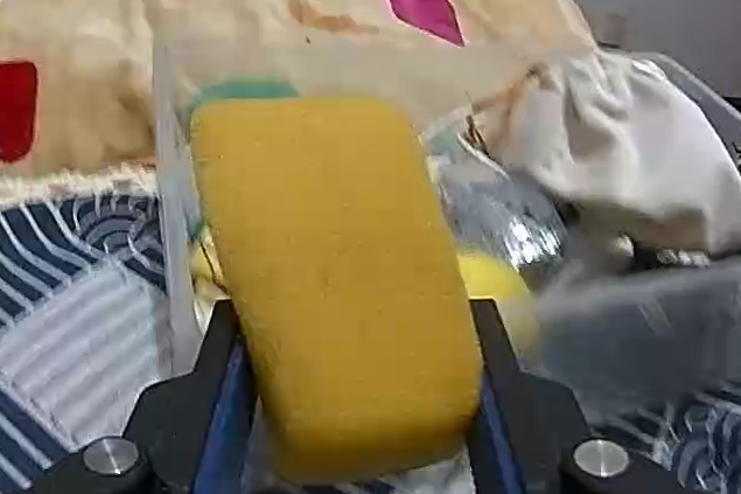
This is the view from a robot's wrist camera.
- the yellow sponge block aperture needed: 3.4 centimetres
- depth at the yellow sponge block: 10.7 centimetres
